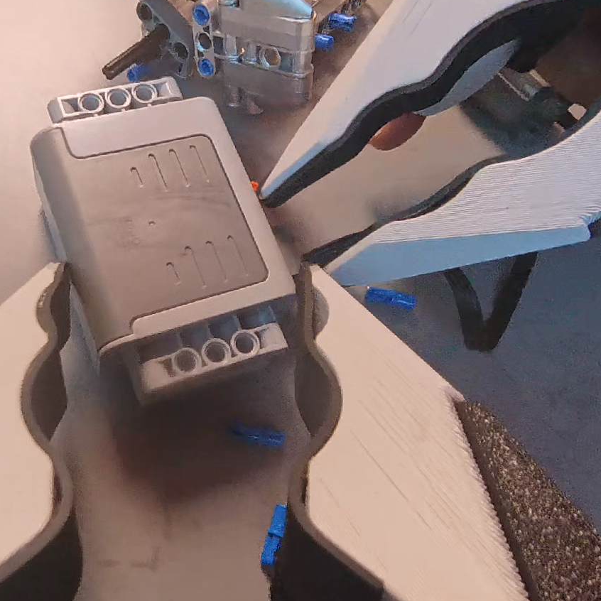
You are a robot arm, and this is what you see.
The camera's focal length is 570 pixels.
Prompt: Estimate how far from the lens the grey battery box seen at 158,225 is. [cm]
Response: Depth: 14.4 centimeters.

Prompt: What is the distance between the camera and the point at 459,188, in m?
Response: 0.142 meters, roughly.

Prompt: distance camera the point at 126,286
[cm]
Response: Depth: 13.5 centimeters.

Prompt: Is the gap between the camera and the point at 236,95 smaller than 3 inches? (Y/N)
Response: N.

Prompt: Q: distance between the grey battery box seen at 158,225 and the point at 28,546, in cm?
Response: Roughly 9.5 centimeters in a straight line.

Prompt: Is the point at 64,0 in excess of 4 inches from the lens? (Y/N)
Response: Y.

